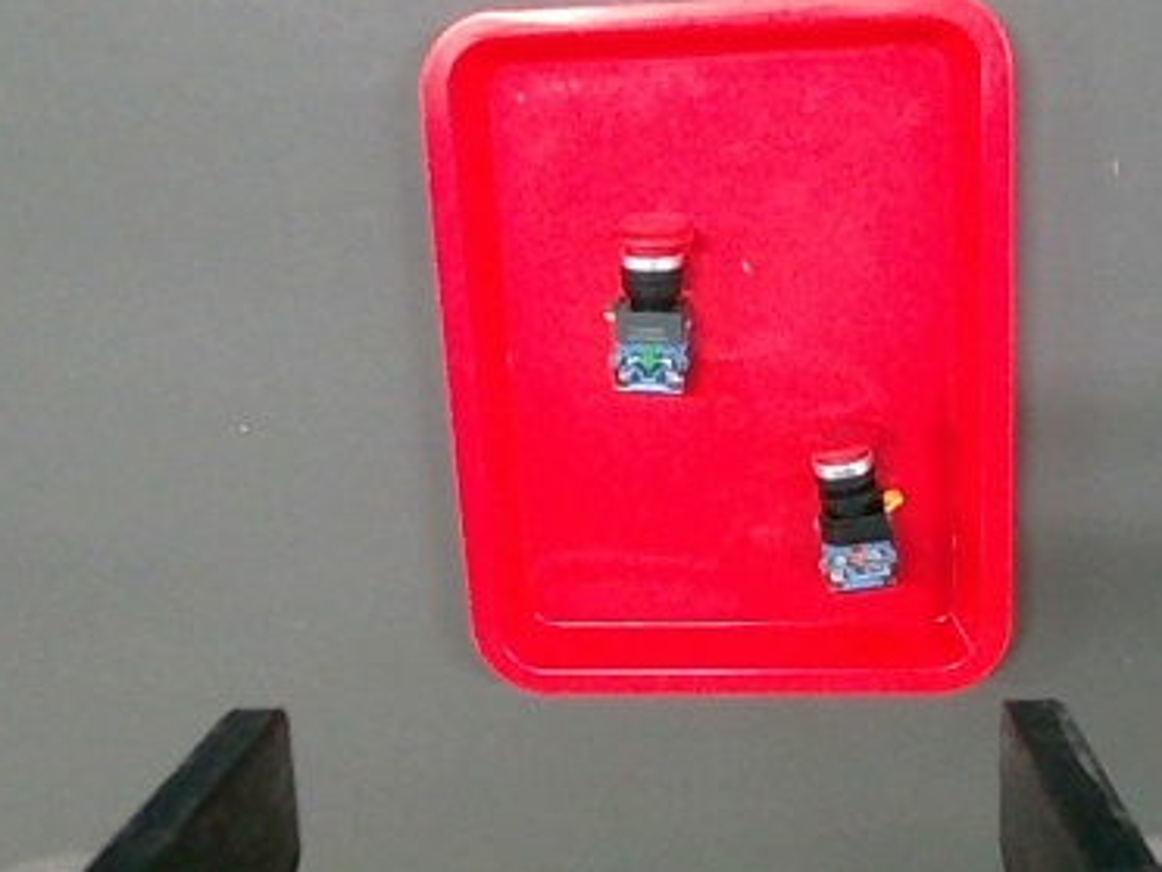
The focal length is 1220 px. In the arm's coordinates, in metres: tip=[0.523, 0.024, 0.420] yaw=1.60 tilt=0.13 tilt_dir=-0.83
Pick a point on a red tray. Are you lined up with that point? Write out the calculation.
Red tray: pixel (826, 132)
Going straight down, the gripper lands at: (791, 304)
Error right in the picture ≈ 0.017 m
Error up in the picture ≈ 0.081 m
Picture right, in the arm's axes = (cos(yaw), sin(yaw)) = (cos(1.60), sin(1.60)) = (-0.029, 1.000)
Picture up, in the arm's axes = (-sin(yaw), cos(yaw)) = (-1.000, -0.029)
Move = error right * picture right + error up * picture up = 0.017 * (-0.029, 1.000) + 0.081 * (-1.000, -0.029) = (-0.081, 0.015) m
Target = tip + move = (0.523, 0.024) + (-0.081, 0.015) = (0.442, 0.039) m
Distance to move = sqrt((-0.081)^2 + 0.015^2) = 0.082 m
Lined up (within 0.02 m)? 0.082 >= 0.02, so no
